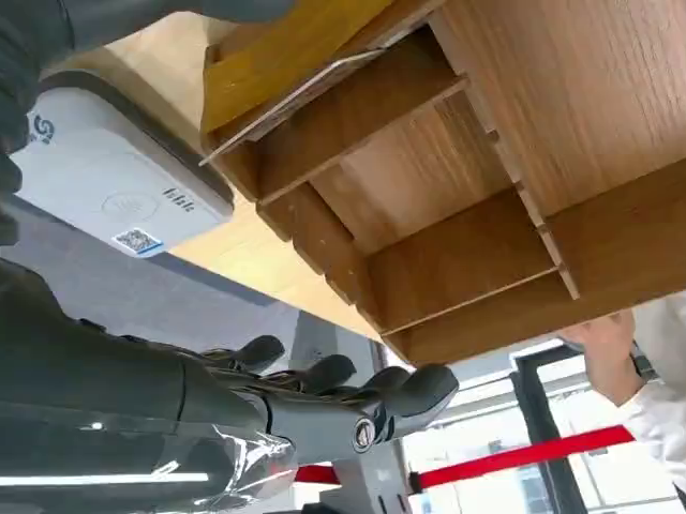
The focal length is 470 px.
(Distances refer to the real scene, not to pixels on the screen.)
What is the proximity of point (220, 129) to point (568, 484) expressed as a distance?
3.304m

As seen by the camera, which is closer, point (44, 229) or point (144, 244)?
point (144, 244)

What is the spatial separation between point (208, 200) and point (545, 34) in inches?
7.82

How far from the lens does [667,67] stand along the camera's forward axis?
0.199 m

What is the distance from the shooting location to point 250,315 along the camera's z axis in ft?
6.986

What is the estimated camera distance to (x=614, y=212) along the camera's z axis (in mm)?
236

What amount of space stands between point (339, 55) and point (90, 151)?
0.485 feet

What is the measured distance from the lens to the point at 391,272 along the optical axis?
0.872 feet

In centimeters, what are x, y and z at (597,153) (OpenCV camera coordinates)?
(12.4, -5.0, 22.8)

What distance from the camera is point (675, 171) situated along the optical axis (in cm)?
22.7

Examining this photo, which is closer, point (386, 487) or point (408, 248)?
point (408, 248)

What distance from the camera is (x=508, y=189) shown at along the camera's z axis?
9.54 inches

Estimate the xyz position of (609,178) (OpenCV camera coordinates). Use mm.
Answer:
(135, -40, 237)

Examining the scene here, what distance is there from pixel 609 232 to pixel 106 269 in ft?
5.713

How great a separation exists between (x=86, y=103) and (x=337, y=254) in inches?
5.61

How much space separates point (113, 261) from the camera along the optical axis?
63.93 inches

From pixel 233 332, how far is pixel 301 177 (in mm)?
2188

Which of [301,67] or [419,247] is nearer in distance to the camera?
[301,67]

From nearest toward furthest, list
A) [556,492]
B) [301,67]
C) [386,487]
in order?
[301,67], [386,487], [556,492]

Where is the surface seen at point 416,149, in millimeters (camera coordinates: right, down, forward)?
(36, -53, 229)

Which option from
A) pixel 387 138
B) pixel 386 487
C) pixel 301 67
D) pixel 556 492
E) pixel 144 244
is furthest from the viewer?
pixel 556 492

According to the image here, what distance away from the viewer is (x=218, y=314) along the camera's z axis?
6.809 ft

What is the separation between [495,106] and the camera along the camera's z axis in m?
0.212
